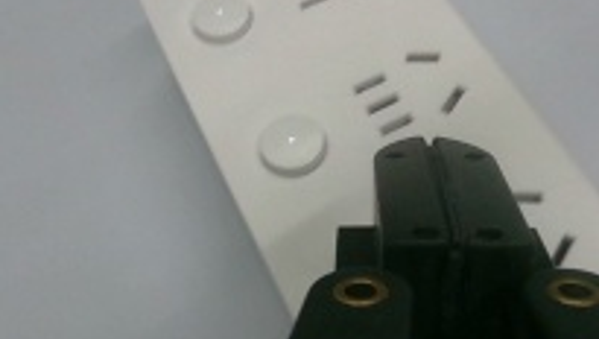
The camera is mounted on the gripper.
Q1. How far away does the strip @ (305,59) sit from the point where this was shot?
A1. 155mm.

Q2. Give me the range from the camera to point (287,203).
A2. 136mm.

Q3. How far is the round button @ (293,144) from me, looking through this camera?
A3. 141mm.

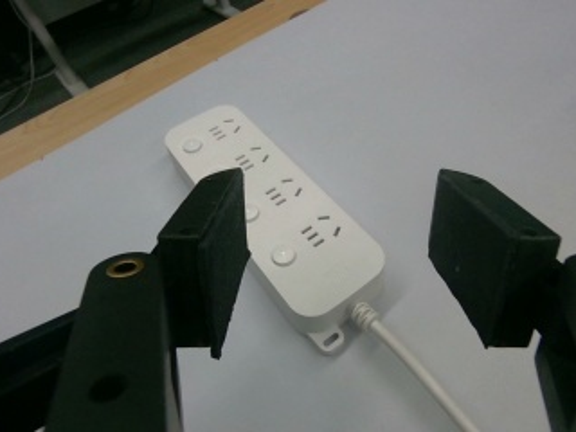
Q4. How far away does point (299,121) sit from the point where this was shot?
A4. 360mm.

Q5. Give me the range from the camera to the strip @ (278,225).
A5. 256mm.

Q6. How far is point (371,355) from me, looking through this camera?
A6. 230mm.

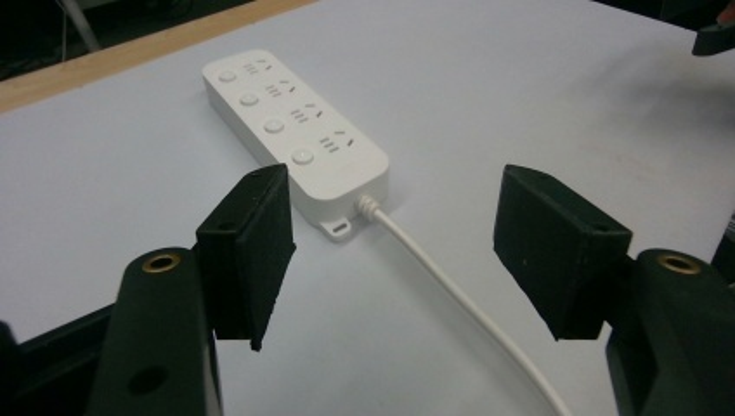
Q7. How far away does the power strip @ (288,130) sit from the point where this was shot?
A7. 286mm.

Q8. Give me the range from the camera to point (364,380).
A8. 203mm.

Q9. How far is point (550,259) from me, looking through this camera?
A9. 86mm.

